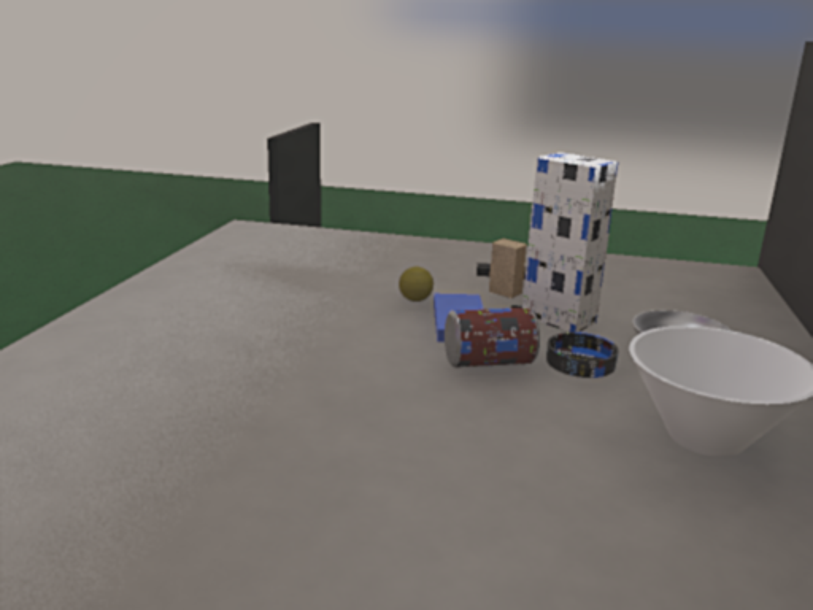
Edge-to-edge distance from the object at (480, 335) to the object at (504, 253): 20.3 cm
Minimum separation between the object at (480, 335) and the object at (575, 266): 10.7 cm
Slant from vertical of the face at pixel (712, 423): 31 degrees
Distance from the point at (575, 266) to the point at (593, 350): 12.3 cm
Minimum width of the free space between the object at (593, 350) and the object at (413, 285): 23.2 cm
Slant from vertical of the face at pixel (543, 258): 0 degrees
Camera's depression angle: 21 degrees
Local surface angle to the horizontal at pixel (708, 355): 59 degrees
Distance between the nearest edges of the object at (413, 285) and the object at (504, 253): 10.5 cm
